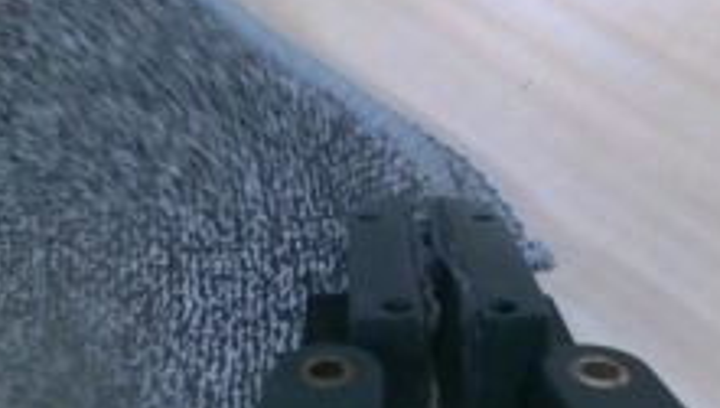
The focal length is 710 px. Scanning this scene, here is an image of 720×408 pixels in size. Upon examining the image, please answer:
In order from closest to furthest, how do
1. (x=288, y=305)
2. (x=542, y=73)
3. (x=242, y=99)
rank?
1. (x=288, y=305)
2. (x=242, y=99)
3. (x=542, y=73)

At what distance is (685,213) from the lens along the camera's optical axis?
4.98 inches

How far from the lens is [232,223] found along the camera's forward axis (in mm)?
110

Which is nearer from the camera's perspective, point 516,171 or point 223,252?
point 223,252

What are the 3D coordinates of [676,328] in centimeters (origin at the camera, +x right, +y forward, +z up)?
(5.2, 11.6, -2.0)

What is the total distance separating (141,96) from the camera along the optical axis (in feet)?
0.427

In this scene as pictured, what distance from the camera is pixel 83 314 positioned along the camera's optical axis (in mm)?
108

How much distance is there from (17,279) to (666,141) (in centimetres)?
11.8

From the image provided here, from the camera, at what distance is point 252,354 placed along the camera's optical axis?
9.8cm

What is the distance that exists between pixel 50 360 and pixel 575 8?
0.125 m

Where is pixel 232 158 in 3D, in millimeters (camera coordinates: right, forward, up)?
(-21, 118, 8)

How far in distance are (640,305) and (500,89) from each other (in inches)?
2.05

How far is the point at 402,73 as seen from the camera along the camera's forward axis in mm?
152

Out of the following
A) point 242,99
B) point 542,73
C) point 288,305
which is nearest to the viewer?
point 288,305

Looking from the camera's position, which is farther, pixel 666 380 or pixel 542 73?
pixel 542 73

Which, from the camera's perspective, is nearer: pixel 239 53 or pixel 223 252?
pixel 223 252

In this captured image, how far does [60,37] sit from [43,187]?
3.4 cm

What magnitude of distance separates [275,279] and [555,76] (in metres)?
0.078

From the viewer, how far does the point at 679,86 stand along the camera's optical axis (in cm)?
14.1

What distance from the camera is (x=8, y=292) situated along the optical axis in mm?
114

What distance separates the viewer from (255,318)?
0.328ft

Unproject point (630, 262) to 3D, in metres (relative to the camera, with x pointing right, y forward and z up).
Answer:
(0.047, 0.123, -0.010)

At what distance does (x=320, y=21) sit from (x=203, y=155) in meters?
0.057
